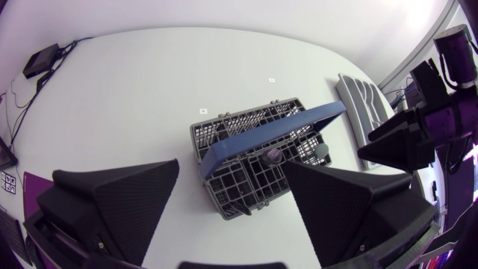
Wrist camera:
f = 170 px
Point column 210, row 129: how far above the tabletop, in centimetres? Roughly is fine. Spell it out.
Eleven centimetres
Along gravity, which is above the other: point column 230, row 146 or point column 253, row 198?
Point column 230, row 146
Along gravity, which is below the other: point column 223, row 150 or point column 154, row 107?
Point column 154, row 107
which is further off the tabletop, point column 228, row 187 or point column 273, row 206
Point column 228, row 187
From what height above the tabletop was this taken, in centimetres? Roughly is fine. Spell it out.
Thirty-five centimetres
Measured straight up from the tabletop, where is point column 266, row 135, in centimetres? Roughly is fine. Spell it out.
Twenty-one centimetres
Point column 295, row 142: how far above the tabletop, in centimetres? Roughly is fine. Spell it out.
Twelve centimetres
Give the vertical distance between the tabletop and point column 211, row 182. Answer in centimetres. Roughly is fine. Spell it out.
Twelve centimetres
